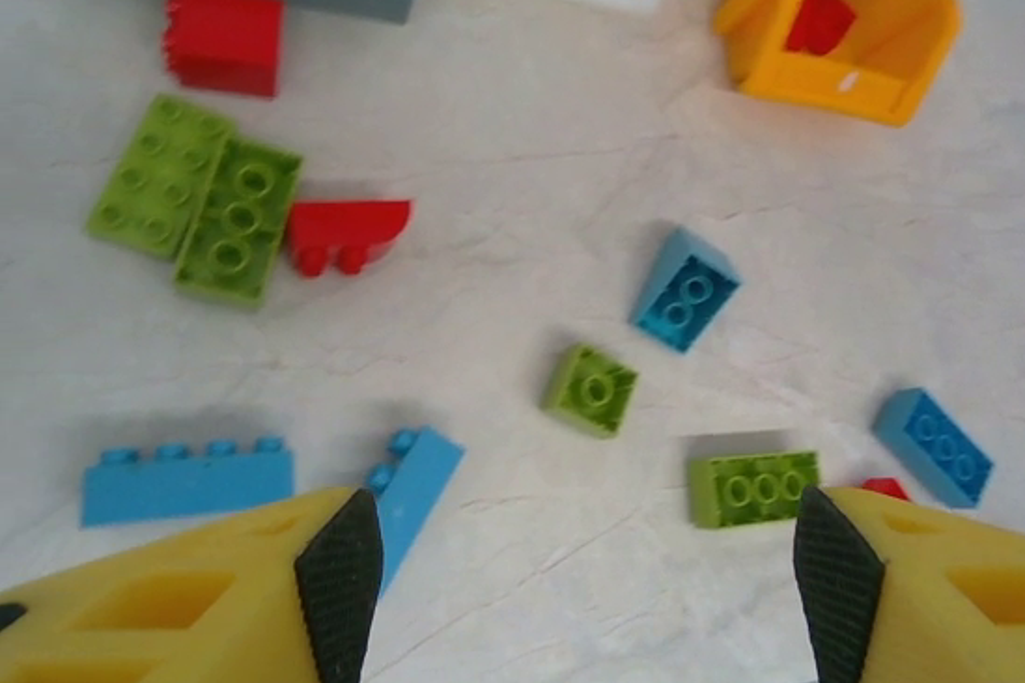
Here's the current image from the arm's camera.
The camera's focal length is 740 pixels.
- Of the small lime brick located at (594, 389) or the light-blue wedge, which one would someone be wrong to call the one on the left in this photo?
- The small lime brick
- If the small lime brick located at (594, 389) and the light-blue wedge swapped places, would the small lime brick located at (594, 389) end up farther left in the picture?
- Yes
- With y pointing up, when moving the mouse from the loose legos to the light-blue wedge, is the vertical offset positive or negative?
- Negative
